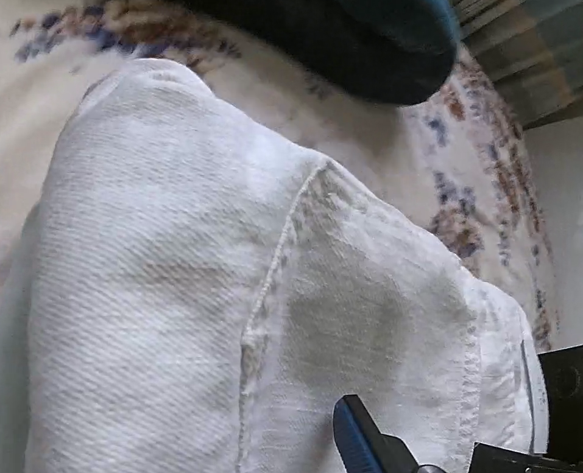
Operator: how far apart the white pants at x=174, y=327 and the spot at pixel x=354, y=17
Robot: Approximately 456 millimetres
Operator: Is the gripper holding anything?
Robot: It doesn't look like it's holding anything, though it is close to the white fabric.
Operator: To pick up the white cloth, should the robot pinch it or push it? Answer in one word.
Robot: Pinch
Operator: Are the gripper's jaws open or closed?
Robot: They look open, with a gap between the dark parts at the bottom and right.
